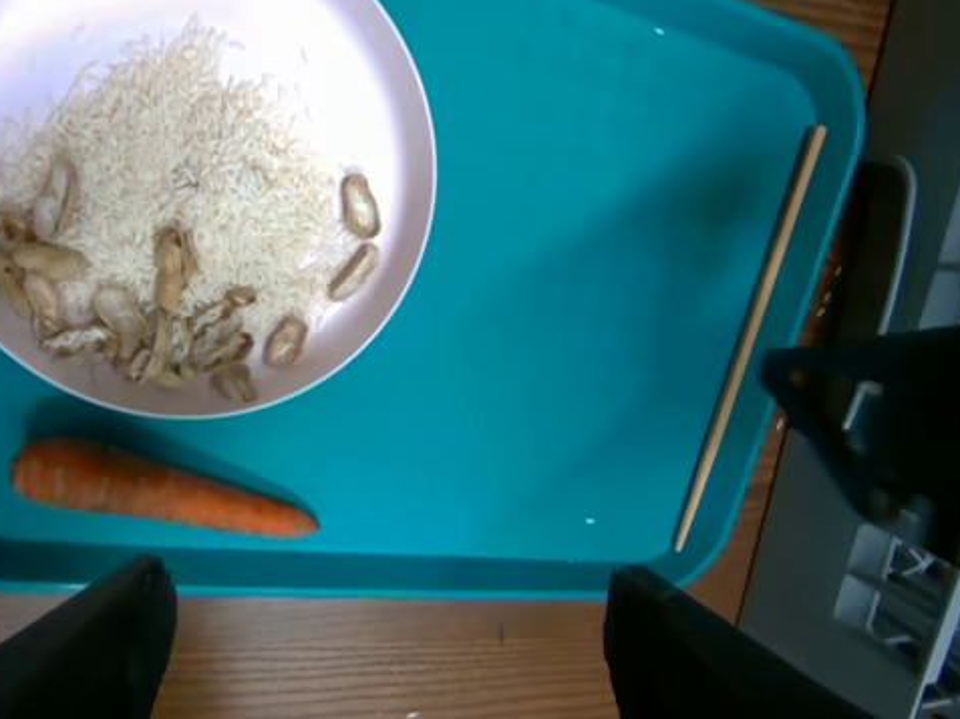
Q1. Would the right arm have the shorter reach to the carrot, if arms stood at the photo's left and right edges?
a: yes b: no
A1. b

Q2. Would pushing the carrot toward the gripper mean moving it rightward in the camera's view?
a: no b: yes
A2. b

